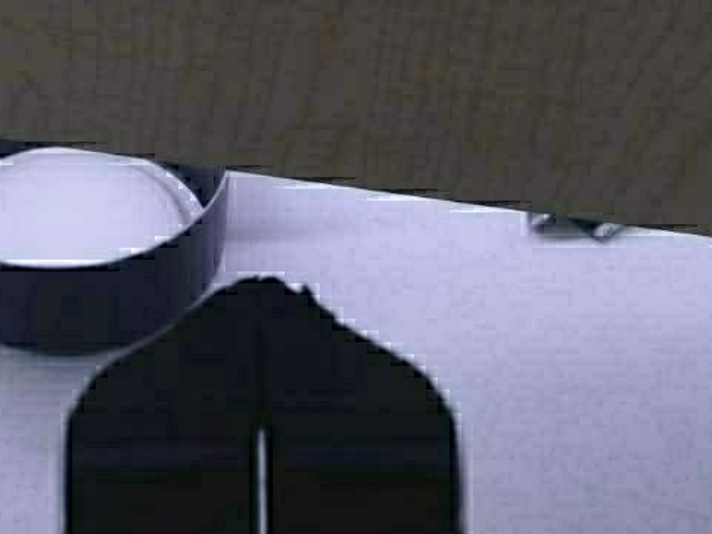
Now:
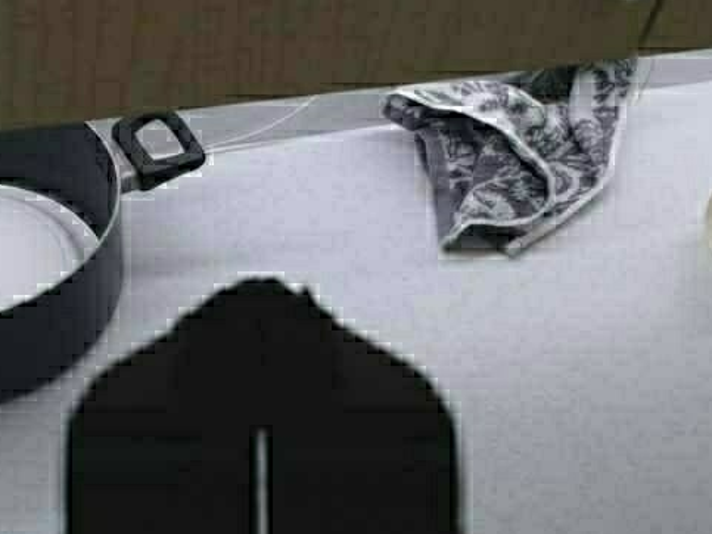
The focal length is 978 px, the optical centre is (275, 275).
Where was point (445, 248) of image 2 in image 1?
[538, 228]
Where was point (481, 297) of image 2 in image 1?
[570, 277]
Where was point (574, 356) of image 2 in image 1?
[660, 338]
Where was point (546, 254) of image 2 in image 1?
[635, 239]
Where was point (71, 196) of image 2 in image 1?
[177, 162]
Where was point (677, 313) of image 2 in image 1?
out of view
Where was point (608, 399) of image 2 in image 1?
[693, 380]
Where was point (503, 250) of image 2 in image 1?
[592, 233]
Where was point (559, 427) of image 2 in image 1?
[644, 404]
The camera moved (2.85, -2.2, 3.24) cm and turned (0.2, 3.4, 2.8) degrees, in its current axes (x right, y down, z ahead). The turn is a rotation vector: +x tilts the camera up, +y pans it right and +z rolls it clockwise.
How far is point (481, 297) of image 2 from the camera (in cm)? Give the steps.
Same point in image 1: (570, 277)
Lens distortion: small
Without the rotation = (570, 277) rotated by (-0.2, -3.4, -2.8) degrees = (508, 268)
Disparity in y = 268 - 297 = -29 px
Pixels from centre = 268 - 275 = -7 px
Depth = (focal length * move down - pixels from centre * move ahead) / disparity = (978 * (-2.2) - (-7) * 3.24) / (-29) = (-2151.6 - (-22.68)) / (-29) = -2128.92 / (-29) = 73.4 cm
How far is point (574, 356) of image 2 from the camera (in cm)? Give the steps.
Same point in image 1: (660, 338)
Lens distortion: small
Without the rotation = (660, 338) rotated by (-0.2, -3.4, -2.8) degrees = (597, 323)
Disparity in y = 323 - 356 = -33 px
Pixels from centre = 323 - 275 = 48 px
Depth = (focal length * move down - pixels from centre * move ahead) / disparity = (978 * (-2.2) - 48 * 3.24) / (-33) = (-2151.6 - 155.52) / (-33) = -2307.12 / (-33) = 69.9 cm
